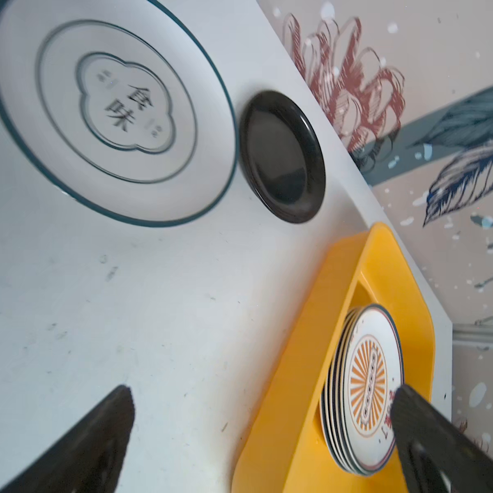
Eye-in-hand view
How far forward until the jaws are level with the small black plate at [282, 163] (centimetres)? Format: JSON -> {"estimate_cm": 28.3}
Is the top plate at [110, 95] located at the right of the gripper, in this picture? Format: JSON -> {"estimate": false}
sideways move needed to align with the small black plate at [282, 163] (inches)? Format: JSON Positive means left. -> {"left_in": -1.1}
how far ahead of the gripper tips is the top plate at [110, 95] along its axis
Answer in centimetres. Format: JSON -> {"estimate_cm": 17.6}
